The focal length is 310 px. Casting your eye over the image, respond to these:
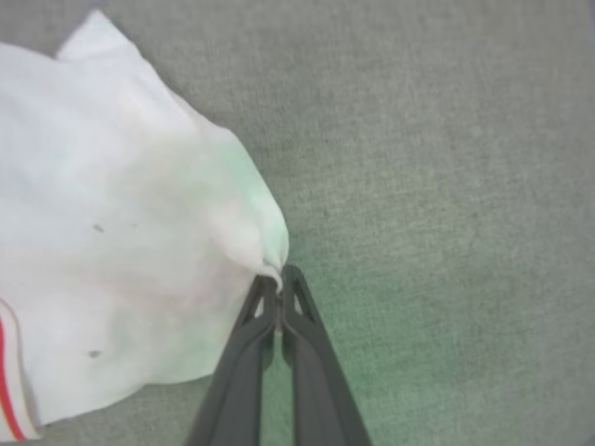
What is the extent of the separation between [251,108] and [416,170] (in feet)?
0.228

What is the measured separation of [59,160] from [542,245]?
18.9 cm

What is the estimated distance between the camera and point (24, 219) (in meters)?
0.092

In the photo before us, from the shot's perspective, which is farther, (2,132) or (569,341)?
(569,341)

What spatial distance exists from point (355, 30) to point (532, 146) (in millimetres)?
88

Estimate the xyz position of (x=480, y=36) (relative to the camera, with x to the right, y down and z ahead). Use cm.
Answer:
(7.7, -7.9, 13.3)

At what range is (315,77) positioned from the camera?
0.116 metres

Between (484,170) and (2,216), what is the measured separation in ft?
0.587

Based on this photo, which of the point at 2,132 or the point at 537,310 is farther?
the point at 537,310

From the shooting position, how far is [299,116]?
116mm

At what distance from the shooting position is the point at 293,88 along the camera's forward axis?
0.115 meters

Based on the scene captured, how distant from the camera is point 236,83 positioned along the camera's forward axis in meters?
0.111

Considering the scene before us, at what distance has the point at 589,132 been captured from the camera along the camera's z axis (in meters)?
0.142

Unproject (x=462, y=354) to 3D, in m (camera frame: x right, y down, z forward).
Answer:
(0.068, 0.055, 0.133)

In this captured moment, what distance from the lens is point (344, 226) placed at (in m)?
0.123

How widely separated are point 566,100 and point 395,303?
11.8 centimetres

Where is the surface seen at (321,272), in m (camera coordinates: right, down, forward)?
(0.009, 0.020, 0.121)

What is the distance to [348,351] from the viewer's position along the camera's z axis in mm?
124

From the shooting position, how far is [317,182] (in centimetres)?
12.0

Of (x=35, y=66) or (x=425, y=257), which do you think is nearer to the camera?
(x=35, y=66)

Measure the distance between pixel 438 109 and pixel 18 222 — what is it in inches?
6.26
